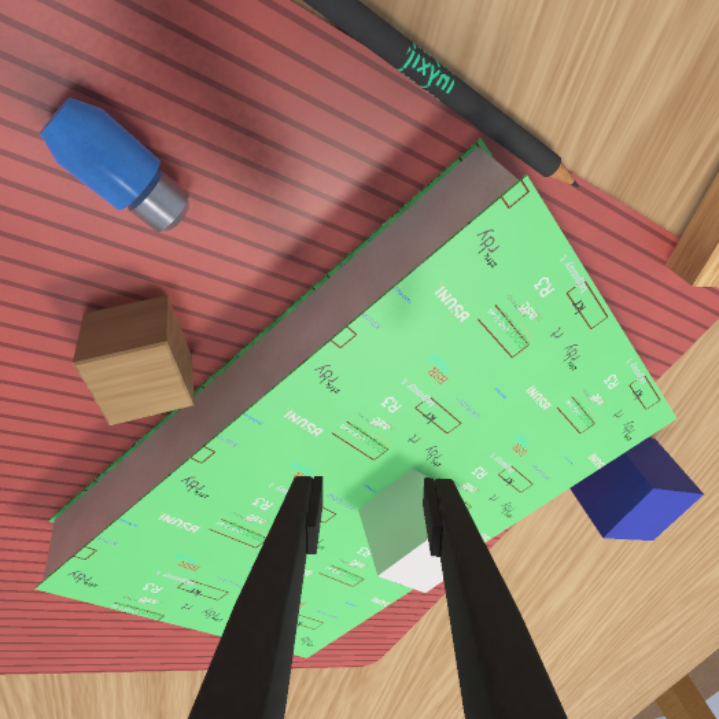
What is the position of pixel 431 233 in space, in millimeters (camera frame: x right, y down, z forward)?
(23, -40, 180)

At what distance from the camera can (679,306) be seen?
26.5 cm

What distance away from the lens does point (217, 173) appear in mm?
174

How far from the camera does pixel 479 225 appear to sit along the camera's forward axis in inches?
6.67

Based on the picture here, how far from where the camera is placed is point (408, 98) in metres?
0.174

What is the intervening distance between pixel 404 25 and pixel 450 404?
0.128 meters

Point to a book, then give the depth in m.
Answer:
[365, 402], 0.205 m

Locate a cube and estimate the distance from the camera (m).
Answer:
(135, 360), 0.175 m

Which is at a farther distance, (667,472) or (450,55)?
(667,472)

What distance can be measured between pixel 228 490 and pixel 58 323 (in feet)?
0.281

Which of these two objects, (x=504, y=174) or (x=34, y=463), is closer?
(x=504, y=174)

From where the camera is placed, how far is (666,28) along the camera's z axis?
0.597 ft

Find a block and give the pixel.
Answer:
(637, 493)

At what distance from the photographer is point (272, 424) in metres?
0.200

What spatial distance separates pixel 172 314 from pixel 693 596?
55.3 cm

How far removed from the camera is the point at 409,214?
0.637 feet

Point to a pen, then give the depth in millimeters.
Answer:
(426,73), 163 millimeters

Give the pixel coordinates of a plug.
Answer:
[114,165]

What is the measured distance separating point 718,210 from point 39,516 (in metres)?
0.312

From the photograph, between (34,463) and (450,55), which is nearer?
(450,55)

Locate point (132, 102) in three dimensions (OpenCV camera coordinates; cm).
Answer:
(-6.3, -7.2, 15.6)

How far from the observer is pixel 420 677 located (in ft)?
1.579
